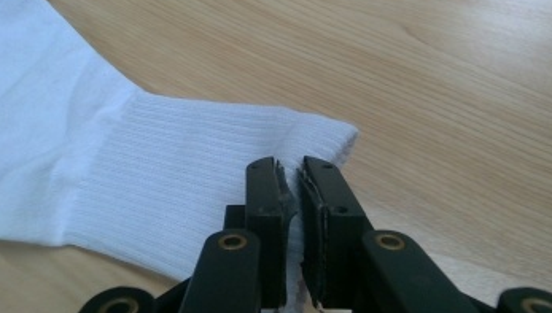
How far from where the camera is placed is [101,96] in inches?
6.43

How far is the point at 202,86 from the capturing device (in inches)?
6.72

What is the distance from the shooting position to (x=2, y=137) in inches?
6.27

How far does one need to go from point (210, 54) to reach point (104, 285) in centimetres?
11.9

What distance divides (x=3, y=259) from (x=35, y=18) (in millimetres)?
133

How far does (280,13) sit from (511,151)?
129 mm

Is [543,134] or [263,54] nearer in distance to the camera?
[543,134]

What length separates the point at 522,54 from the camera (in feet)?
0.547

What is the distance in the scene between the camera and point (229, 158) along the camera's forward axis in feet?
0.387

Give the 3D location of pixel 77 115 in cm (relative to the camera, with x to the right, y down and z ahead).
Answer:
(-9.4, -2.0, 16.0)

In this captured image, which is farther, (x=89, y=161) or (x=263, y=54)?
(x=263, y=54)

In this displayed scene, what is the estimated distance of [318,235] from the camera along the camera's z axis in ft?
0.257

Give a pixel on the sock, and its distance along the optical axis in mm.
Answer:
(120, 167), 134 mm

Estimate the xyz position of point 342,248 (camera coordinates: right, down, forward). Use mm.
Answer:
(14, 20, 75)

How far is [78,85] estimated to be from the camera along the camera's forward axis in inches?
6.63

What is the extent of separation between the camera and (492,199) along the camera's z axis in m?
0.135

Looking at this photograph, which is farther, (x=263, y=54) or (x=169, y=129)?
(x=263, y=54)

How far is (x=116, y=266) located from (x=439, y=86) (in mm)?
155
